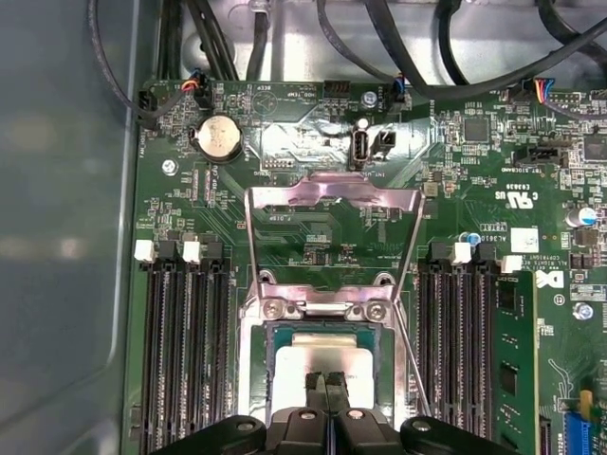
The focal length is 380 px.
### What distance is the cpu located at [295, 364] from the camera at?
~6.5 inches.

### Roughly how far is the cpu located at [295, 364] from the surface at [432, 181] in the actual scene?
~4.2 inches.

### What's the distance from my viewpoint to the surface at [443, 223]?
~7.1 inches.

